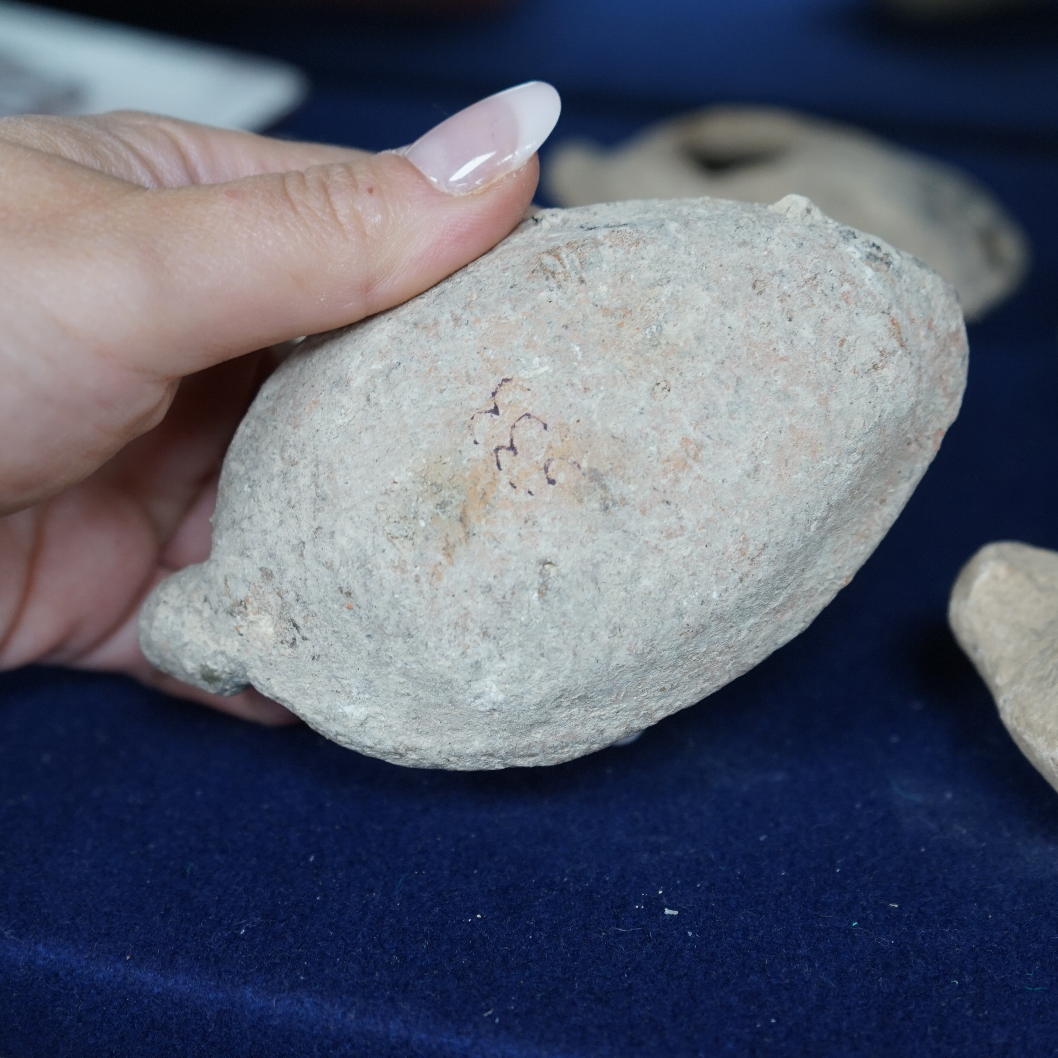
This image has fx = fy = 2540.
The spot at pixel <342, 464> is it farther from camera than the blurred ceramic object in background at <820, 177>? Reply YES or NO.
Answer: NO
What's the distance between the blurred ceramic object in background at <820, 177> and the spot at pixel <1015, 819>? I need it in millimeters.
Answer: Approx. 148 millimeters
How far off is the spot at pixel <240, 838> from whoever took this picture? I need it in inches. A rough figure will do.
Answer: Approx. 12 inches
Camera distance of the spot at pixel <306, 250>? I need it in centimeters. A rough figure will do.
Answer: Approx. 29 centimeters
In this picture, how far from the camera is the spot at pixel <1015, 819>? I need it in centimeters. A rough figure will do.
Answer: Approx. 31 centimeters
